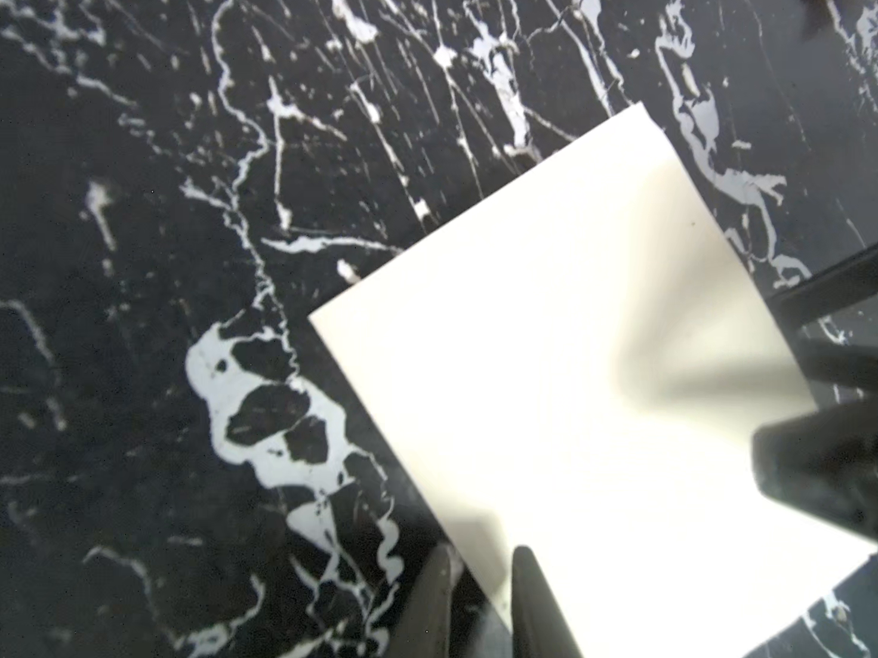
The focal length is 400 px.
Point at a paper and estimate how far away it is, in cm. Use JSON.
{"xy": [564, 357], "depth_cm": 11.2}
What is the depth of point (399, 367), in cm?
9.8
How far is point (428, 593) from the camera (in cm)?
7.7
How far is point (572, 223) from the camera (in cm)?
11.9
